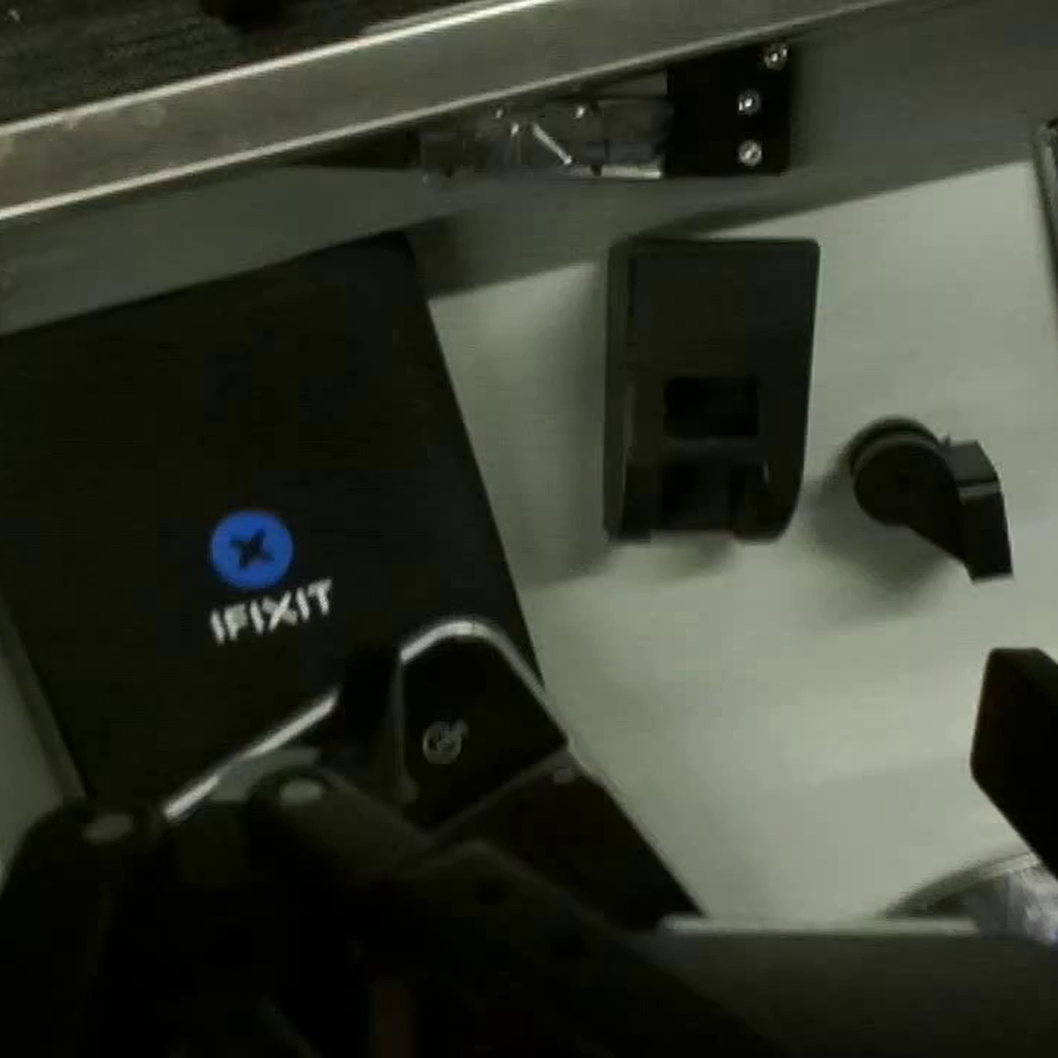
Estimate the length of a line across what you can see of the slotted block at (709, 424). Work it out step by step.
Real size ≈ 7.7 cm
Endpoints: (707, 536), (714, 240)
Size in the image = sqrt((714 - 707)^2 + (536 - 240)^2) = 296 px
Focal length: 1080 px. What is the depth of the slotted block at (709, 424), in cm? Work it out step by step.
Depth = focal length * real size / size in the image = 1080 * 7.7 / 296 = 28.1 cm
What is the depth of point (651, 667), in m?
0.332
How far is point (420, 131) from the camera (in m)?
0.271
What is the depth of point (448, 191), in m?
0.284
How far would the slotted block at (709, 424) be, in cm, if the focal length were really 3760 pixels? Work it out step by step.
Depth = focal length * real size / size in the image = 3760 * 7.7 / 296 = 97.8 cm
